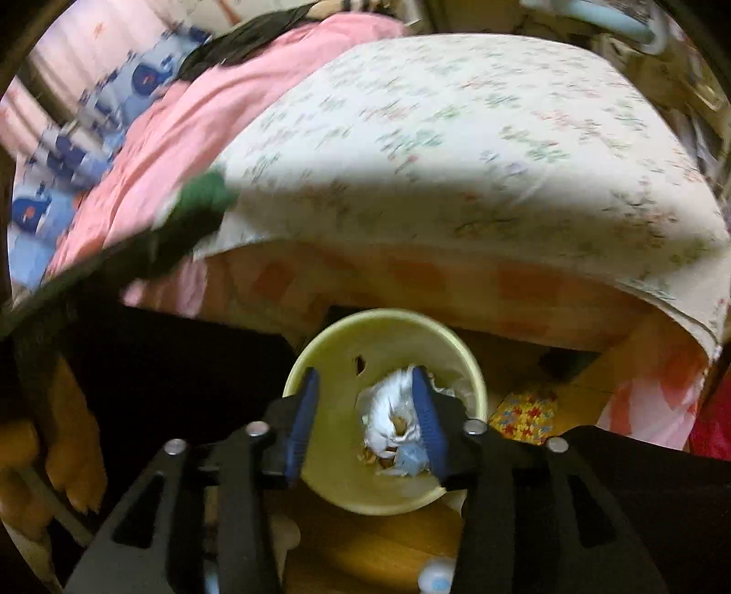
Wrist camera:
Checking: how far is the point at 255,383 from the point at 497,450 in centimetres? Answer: 32.3
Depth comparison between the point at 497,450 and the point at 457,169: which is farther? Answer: point at 457,169
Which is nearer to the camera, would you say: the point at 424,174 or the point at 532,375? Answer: point at 424,174
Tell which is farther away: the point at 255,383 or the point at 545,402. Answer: point at 545,402
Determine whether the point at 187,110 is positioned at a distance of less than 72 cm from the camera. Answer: yes
